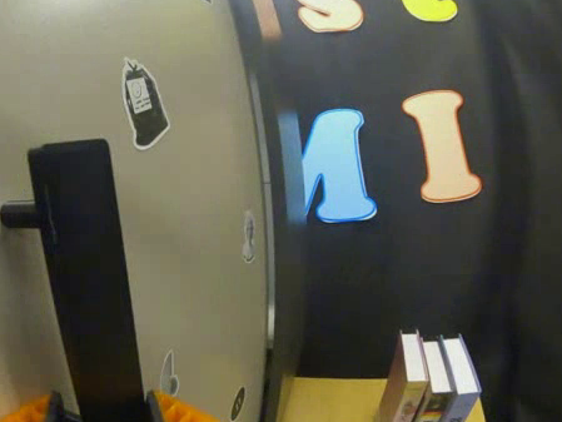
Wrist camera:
(1) Tell me how far into the scene the spot at column 396, row 5 sits, measured from the camera.
Solution: Roughly 37.8 in
(2) For this image, determine the depth of the spot at column 444, row 202.
Solution: Roughly 38.3 in
(3) How far away from the viewer does the spot at column 413, row 70 sit?
Solution: Roughly 38.2 in
(4) Work out how far the spot at column 427, row 233 is from the camera's viewpoint.
Solution: Roughly 39.0 in
(5) What's the camera depth reading for the spot at column 363, row 357?
Solution: Roughly 41.1 in
(6) i need the depth for the spot at column 351, row 308
Solution: Roughly 41.2 in
